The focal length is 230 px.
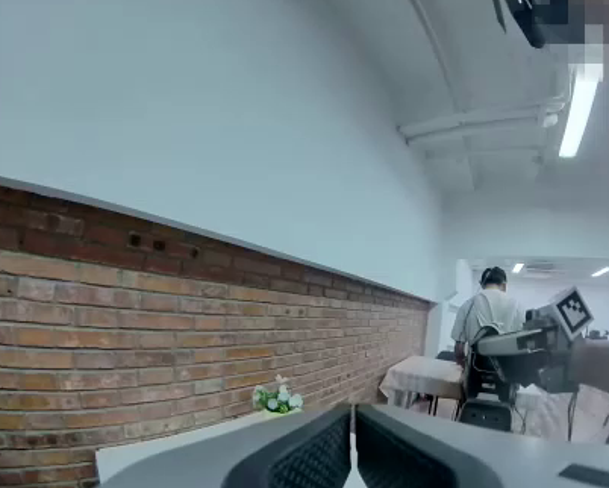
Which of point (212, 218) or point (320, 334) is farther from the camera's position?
point (320, 334)

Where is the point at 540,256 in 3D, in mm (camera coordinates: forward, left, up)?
(2087, -3044, 2)

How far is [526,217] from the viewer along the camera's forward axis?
230.9 centimetres

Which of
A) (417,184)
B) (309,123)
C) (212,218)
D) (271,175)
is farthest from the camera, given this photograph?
(417,184)

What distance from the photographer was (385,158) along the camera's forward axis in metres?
1.64

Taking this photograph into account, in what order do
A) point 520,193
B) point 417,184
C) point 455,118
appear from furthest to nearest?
point 520,193 > point 417,184 > point 455,118

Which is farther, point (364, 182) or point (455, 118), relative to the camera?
point (455, 118)

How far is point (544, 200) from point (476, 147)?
4.658ft

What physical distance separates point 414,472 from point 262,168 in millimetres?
885

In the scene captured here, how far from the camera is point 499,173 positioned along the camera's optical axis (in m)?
2.54

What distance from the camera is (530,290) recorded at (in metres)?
2.59

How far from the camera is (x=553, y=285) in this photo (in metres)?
2.36

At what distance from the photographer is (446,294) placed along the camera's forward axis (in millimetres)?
2693

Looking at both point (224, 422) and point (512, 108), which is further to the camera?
point (512, 108)

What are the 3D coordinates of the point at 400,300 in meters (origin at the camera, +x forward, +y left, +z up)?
(2.032, -0.928, -0.532)

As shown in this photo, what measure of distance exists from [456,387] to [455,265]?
1.96m

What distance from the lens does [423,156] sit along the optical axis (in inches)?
97.00

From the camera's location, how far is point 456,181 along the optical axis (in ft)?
9.27

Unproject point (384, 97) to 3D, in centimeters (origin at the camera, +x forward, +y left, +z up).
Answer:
(172.9, -60.0, 123.3)

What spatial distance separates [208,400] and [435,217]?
3.03 m

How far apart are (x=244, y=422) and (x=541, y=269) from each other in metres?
4.41

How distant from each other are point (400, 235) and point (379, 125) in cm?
86.3

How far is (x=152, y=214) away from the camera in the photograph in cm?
57.1
